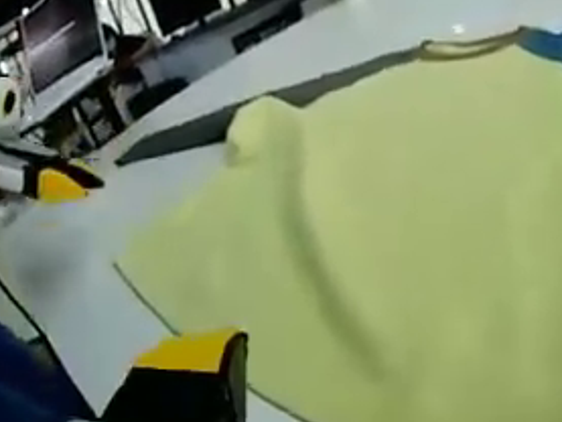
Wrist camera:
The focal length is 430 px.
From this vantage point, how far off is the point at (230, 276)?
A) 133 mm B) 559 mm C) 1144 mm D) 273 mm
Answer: D
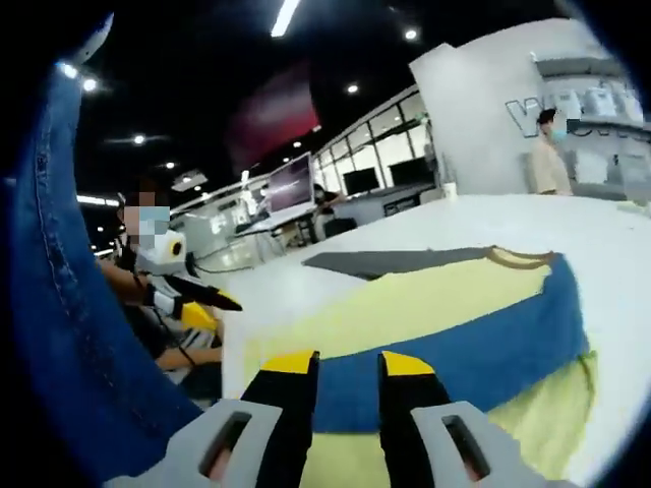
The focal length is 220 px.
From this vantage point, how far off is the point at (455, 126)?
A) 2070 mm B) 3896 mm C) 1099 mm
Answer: A
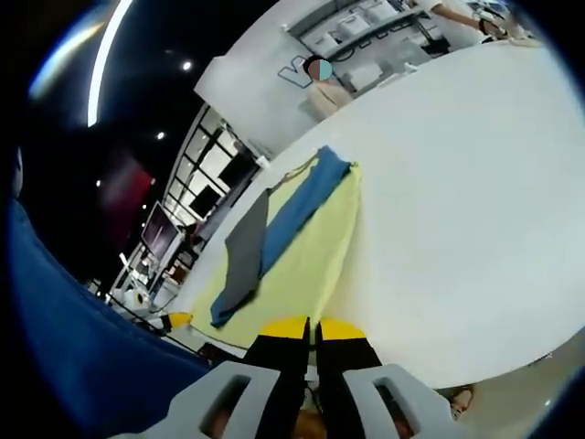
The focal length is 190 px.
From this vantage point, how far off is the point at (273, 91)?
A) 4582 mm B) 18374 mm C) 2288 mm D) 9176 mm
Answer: C
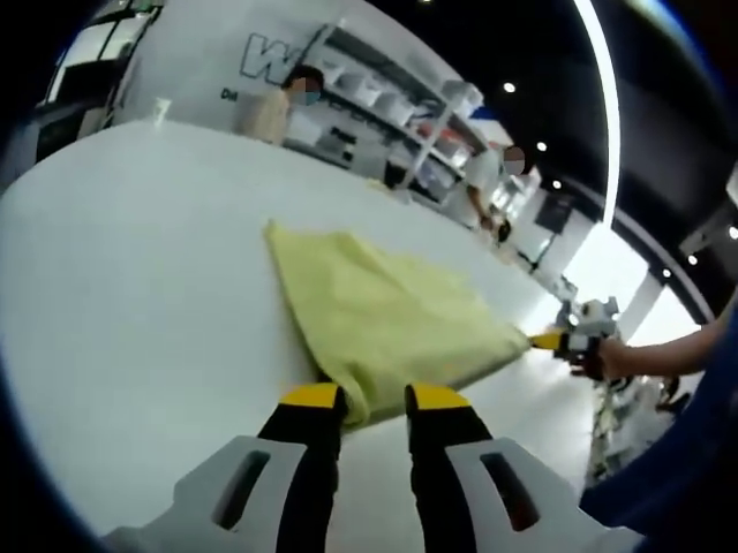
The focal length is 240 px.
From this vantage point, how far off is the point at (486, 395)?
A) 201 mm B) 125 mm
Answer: A
